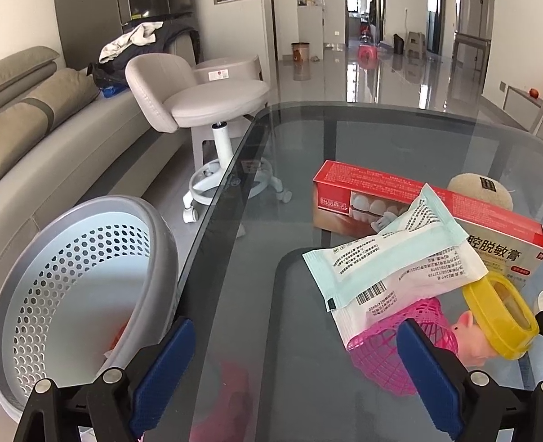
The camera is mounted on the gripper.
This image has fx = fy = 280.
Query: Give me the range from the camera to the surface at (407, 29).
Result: 394 centimetres.
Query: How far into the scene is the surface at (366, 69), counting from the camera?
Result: 318 centimetres.
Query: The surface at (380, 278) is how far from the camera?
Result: 15 centimetres.
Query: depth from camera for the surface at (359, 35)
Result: 438 centimetres.
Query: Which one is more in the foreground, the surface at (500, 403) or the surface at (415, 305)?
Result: The surface at (500, 403).
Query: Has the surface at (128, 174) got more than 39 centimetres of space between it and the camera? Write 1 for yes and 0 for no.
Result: 1
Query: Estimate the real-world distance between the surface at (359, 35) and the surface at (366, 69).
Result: 208 centimetres.
